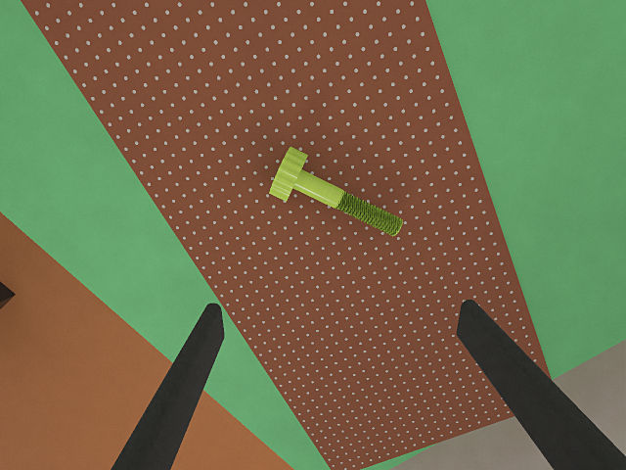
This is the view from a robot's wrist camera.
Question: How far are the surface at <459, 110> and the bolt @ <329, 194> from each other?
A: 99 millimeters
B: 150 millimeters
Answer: B

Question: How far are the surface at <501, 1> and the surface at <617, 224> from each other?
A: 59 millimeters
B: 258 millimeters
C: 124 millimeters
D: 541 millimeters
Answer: B

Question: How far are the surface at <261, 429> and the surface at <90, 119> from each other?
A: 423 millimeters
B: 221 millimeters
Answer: A

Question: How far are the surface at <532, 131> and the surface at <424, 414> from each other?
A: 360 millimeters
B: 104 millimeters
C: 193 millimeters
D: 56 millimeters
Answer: A

